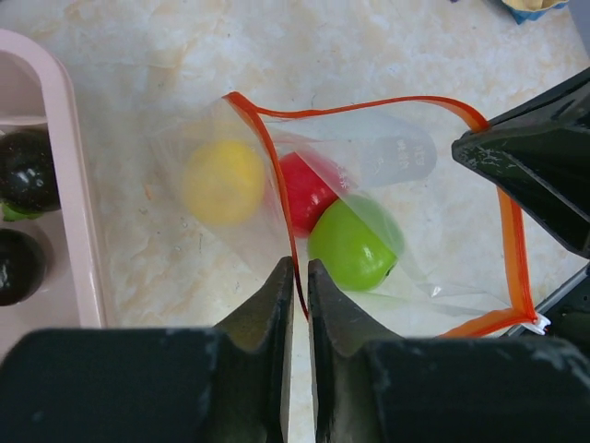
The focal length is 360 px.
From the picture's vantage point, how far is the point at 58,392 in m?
0.031

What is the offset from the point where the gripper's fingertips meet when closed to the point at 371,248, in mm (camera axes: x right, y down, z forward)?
(52, 1, 121)

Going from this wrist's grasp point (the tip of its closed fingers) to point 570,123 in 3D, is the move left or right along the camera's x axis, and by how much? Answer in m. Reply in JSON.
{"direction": "right", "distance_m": 0.086}

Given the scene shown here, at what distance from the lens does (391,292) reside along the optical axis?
1.340ft

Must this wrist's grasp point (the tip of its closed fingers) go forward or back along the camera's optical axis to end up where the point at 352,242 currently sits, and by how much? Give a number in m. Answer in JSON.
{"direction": "forward", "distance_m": 0.122}

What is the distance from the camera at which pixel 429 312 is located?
1.385ft

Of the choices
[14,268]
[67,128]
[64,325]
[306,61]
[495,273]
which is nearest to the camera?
[67,128]

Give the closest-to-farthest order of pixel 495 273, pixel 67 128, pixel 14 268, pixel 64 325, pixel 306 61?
1. pixel 67 128
2. pixel 14 268
3. pixel 64 325
4. pixel 306 61
5. pixel 495 273

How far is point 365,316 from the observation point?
89 millimetres

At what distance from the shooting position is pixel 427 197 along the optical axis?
426 mm

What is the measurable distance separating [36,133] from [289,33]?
258 millimetres

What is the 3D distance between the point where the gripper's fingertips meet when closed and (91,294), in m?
0.125

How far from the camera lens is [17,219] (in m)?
0.280

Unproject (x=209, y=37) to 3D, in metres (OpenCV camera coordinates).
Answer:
(-0.090, -0.185, 0.359)

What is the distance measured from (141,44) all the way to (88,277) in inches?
9.84

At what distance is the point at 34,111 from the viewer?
266mm

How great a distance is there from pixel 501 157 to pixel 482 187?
319 millimetres

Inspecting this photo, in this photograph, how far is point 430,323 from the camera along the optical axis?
1.385 feet

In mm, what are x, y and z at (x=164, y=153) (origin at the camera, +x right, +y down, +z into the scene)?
(-129, -65, 344)

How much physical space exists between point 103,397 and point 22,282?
0.303 m

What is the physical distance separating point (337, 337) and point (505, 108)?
501 millimetres

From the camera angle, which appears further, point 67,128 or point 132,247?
point 132,247

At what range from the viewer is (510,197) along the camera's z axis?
171mm

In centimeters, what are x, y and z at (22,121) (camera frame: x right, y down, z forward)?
(-21.5, -7.8, 27.7)

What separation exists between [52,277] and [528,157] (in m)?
0.360

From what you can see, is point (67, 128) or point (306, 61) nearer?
point (67, 128)
